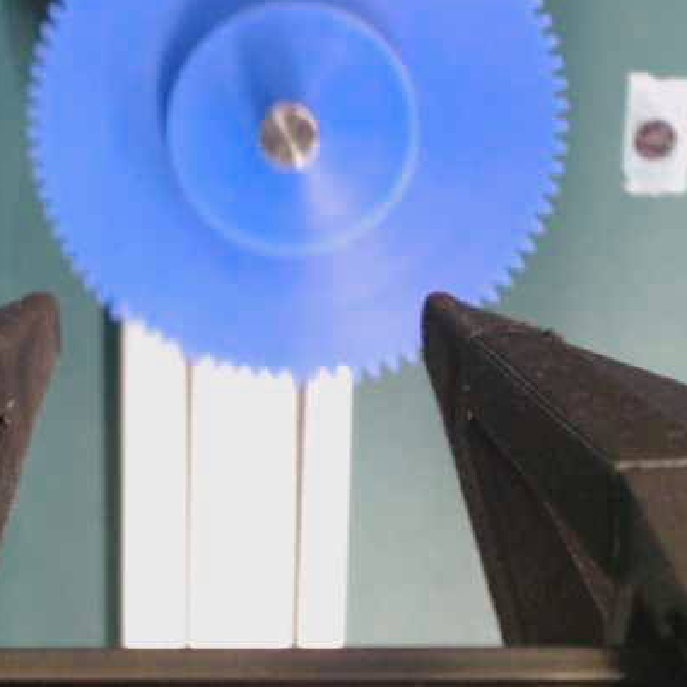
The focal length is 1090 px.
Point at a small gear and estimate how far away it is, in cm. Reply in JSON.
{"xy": [298, 88], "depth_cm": 23.3}
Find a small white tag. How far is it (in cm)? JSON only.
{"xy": [658, 139], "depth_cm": 29.0}
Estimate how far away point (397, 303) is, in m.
0.252
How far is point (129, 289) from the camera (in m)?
0.256
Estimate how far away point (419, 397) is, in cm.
30.4
